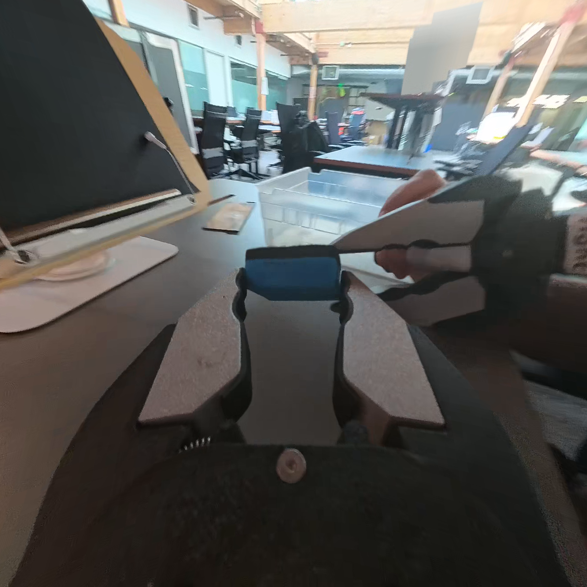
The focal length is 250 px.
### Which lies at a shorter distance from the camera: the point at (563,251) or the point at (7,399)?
The point at (563,251).

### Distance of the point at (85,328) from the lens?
255 millimetres.

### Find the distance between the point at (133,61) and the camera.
322 millimetres.

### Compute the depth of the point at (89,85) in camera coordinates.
269 millimetres.

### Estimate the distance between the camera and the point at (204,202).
372 millimetres.

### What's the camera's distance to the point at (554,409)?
1068 millimetres.

